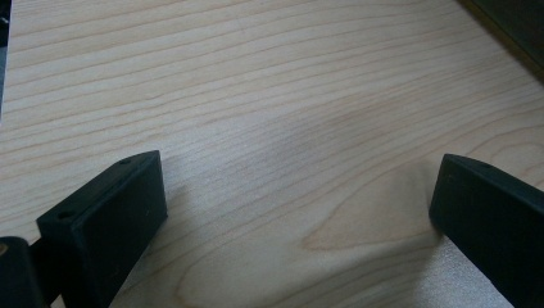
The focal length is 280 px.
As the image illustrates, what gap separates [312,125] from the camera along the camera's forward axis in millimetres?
115

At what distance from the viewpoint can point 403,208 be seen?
100mm

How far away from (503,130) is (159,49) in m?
0.155

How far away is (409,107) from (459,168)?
0.161 feet

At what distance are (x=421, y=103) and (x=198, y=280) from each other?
11.2 centimetres

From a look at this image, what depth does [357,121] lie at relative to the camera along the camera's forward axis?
0.377 ft

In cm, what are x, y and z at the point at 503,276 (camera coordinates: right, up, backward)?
(5.4, -2.9, -6.5)

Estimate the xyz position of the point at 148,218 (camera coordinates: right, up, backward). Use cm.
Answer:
(-3.5, -1.8, -7.8)

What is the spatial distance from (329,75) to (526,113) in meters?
0.084

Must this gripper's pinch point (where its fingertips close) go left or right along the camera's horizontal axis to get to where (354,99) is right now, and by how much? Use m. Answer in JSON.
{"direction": "right", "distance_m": 0.026}

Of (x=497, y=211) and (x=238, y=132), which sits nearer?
(x=497, y=211)

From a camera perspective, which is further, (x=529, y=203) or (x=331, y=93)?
(x=331, y=93)

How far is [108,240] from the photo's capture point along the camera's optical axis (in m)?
0.063

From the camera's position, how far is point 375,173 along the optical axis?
10.5cm

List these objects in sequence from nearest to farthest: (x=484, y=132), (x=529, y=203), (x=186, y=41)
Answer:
(x=529, y=203)
(x=484, y=132)
(x=186, y=41)

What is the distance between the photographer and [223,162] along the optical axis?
108 mm

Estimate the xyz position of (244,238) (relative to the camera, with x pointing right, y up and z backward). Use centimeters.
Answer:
(-1.0, -2.9, -9.6)

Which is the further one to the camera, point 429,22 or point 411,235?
point 429,22

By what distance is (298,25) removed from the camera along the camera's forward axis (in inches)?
5.43

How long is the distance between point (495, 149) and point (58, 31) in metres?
0.205

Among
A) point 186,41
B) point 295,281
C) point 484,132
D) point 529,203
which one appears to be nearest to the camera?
point 529,203

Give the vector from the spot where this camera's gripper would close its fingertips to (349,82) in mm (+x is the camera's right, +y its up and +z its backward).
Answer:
(25, 39, -10)

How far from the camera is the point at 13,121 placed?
0.378 ft

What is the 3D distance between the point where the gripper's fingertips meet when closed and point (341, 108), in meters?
0.034

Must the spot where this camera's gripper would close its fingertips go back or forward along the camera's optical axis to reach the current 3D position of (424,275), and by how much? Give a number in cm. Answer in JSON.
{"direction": "back", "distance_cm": 2.3}

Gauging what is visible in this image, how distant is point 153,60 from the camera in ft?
0.424

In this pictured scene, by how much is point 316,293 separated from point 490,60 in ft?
0.425
